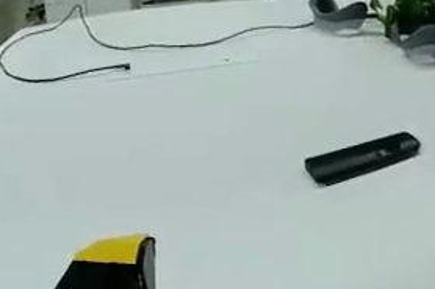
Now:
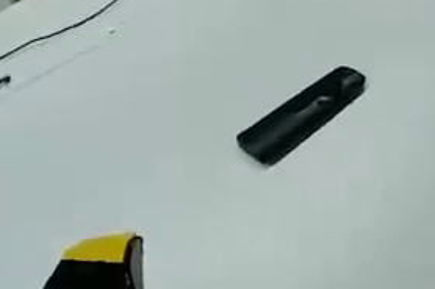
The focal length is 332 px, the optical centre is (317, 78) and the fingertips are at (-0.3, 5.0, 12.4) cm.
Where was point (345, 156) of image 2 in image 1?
[384, 197]
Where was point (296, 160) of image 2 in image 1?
[347, 192]
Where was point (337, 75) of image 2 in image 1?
[398, 138]
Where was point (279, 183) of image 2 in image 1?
[328, 206]
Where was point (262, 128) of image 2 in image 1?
[326, 160]
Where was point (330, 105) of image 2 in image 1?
[387, 158]
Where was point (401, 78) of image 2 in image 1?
out of view
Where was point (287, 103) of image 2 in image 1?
[351, 148]
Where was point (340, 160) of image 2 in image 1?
[380, 198]
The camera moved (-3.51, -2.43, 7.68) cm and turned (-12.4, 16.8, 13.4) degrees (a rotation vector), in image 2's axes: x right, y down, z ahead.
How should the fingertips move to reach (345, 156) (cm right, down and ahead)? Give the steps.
Same point in image 1: (384, 197)
Lens distortion: too large to triangulate
Estimated depth ~ 27.7 cm
Right of the camera ~ 2.4 cm
Down from the camera ~ 6.7 cm
Offset = (right, down, depth) - fingertips = (2.4, 6.7, 27.7) - (-0.3, 5.0, 12.4) = (2.7, 1.7, 15.3) cm
Is that point where the fingertips would close? no
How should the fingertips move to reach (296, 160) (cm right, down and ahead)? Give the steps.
Same point in image 1: (347, 192)
Lens distortion: too large to triangulate
Estimated depth ~ 27.3 cm
Right of the camera ~ -1.8 cm
Down from the camera ~ 6.9 cm
Offset = (right, down, depth) - fingertips = (-1.8, 6.9, 27.3) - (-0.3, 5.0, 12.4) = (-1.5, 1.9, 14.9) cm
Is that point where the fingertips would close? no
